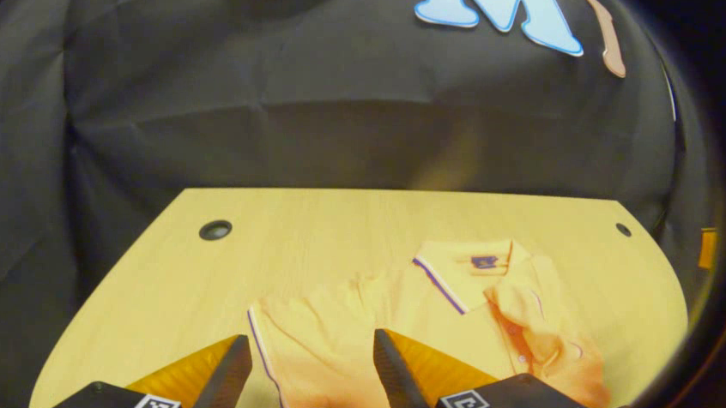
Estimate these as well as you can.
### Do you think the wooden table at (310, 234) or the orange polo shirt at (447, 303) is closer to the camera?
orange polo shirt

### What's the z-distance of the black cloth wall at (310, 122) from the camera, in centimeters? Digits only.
48.7

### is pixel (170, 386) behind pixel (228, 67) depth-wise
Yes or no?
No.

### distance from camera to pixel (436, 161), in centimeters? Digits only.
52.8

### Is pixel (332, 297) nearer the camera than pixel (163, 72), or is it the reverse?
pixel (332, 297)

